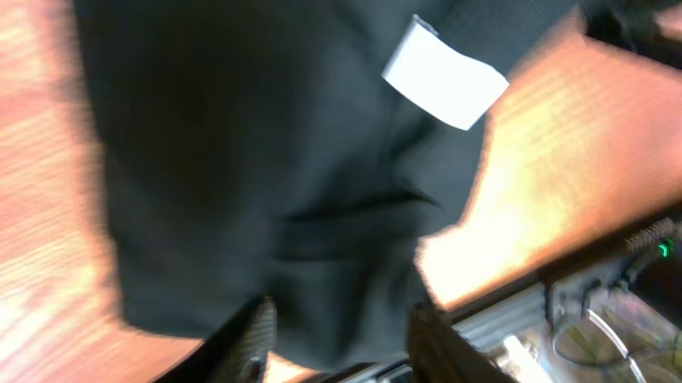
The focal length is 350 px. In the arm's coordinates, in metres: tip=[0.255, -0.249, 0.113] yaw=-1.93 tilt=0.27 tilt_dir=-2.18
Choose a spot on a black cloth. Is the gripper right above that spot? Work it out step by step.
Black cloth: at (209, 92)
Spot straight below the gripper: (287, 148)
Offset right in the picture ≈ -0.036 m
Offset up in the picture ≈ 0.036 m
Picture right, in the arm's axes = (cos(yaw), sin(yaw)) = (cos(-1.93), sin(-1.93)) = (-0.352, -0.936)
Picture up, in the arm's axes = (-sin(yaw), cos(yaw)) = (0.936, -0.352)
Move = offset right * picture right + offset up * picture up = -0.036 * (-0.352, -0.936) + 0.036 * (0.936, -0.352) = (0.046, 0.021) m
Target = tip + move = (0.255, -0.249) + (0.046, 0.021) = (0.301, -0.228) m
Length of the move = sqrt(0.046^2 + 0.021^2) = 0.051 m
Lined up (within 0.02 m)? 0.051 >= 0.02, so no
